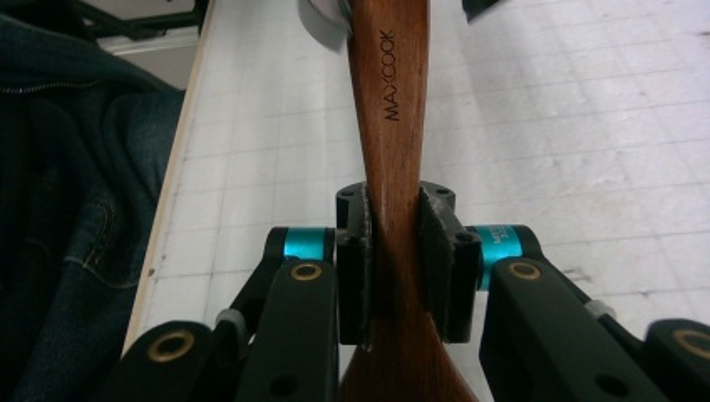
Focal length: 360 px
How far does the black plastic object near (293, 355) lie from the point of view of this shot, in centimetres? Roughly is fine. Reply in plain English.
Looks like 6 cm.
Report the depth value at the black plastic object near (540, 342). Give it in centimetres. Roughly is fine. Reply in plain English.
6 cm from the camera.
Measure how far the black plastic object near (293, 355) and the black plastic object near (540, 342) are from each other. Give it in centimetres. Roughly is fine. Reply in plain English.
Straight line: 4 cm.
